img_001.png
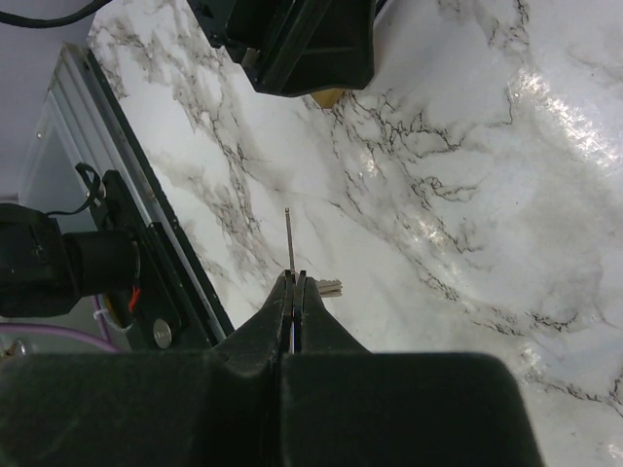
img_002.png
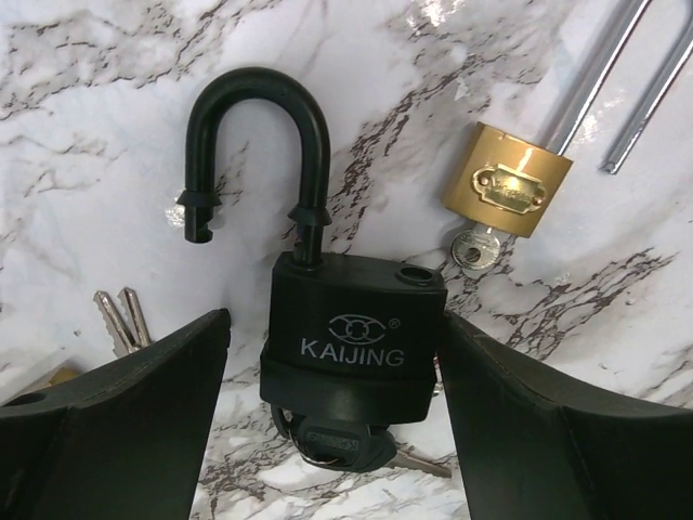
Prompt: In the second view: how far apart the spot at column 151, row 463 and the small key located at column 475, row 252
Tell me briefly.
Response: Somewhere around 0.110 m.

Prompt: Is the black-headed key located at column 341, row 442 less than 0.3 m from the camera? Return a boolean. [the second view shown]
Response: True

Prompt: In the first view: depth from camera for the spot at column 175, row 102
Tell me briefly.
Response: Around 0.348 m.

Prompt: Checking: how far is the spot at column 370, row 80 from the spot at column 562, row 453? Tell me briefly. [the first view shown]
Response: Looks like 0.219 m.

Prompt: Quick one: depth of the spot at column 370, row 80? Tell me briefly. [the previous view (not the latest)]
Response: 0.221 m, roughly.

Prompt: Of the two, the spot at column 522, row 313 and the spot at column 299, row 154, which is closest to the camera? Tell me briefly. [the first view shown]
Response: The spot at column 522, row 313 is nearer the lens.

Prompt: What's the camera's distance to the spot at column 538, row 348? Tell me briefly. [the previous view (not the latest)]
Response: Approximately 0.187 m.

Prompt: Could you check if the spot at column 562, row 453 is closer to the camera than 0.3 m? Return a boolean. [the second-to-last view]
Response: True

